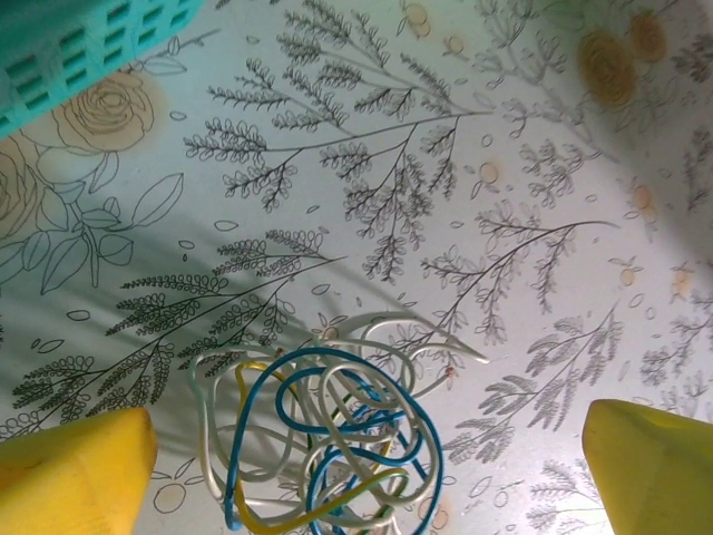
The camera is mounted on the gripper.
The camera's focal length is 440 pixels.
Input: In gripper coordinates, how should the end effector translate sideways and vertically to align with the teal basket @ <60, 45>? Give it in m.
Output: The in-plane displacement from the gripper axis to the teal basket @ <60, 45> amounts to 0.065 m to the left and 0.075 m up.
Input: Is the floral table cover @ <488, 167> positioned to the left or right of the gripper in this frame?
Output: Hmm, right.
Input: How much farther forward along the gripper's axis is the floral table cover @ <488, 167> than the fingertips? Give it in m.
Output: Estimated 0.110 m.
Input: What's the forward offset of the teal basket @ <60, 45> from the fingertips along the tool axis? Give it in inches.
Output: The teal basket @ <60, 45>: 1.3 in.
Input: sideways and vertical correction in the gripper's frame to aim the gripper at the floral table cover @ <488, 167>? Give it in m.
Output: You'd move 0.051 m to the right and 0.031 m up.
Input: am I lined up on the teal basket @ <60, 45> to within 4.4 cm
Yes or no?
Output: no
